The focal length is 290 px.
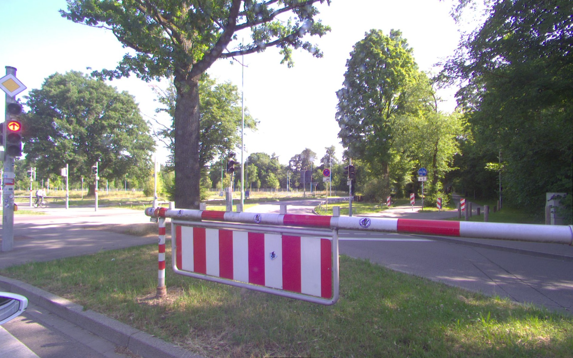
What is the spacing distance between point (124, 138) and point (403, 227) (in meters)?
45.4

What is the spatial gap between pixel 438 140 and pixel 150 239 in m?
23.9

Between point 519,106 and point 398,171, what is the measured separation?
37271mm

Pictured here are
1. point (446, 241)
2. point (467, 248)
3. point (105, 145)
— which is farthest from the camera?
point (105, 145)

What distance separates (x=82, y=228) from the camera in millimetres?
10594

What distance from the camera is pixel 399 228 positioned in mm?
13293

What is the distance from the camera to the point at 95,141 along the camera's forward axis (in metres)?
44.6

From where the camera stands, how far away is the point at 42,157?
134 ft

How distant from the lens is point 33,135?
42340 millimetres

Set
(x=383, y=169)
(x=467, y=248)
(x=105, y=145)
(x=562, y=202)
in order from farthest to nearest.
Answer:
(x=105, y=145) > (x=383, y=169) > (x=562, y=202) > (x=467, y=248)

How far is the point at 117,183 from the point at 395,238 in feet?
161

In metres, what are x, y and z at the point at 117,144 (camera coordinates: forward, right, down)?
(47.22, -27.25, -6.20)

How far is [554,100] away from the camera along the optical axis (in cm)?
1010

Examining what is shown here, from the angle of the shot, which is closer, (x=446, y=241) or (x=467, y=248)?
(x=467, y=248)

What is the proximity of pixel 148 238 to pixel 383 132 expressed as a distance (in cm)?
2891

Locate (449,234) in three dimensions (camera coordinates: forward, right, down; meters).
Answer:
(10.92, 6.07, 1.81)

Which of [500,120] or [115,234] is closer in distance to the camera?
[115,234]

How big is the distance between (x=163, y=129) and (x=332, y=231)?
23336 mm

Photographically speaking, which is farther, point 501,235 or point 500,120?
point 500,120

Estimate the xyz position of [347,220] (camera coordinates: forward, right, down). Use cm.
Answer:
(1714, 356, 201)

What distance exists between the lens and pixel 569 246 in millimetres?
8320

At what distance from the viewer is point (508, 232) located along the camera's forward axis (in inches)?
446

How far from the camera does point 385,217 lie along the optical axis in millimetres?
18086
